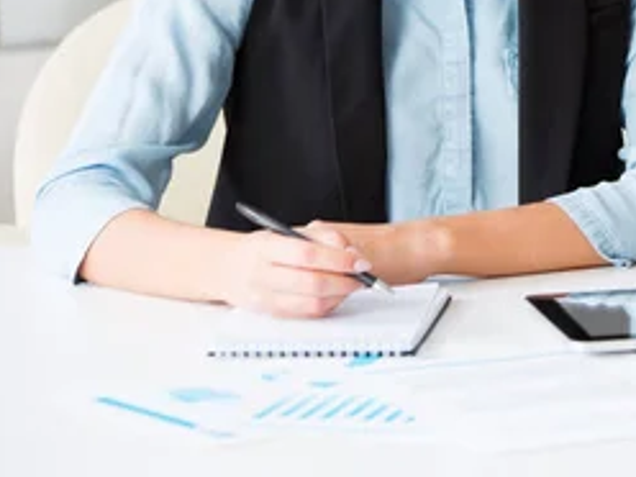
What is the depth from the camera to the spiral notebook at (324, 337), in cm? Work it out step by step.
Opposite edges: (207, 338), (442, 315)
True size parallel to the image plane ~ 17.9 cm
Size in the image = sqrt((442 - 207)**2 + (338 - 315)**2) = 236 px
Focal length ~ 3680 px
Depth = focal length * true size / size in the image = 3680 * 17.9 / 236 = 279.1 cm
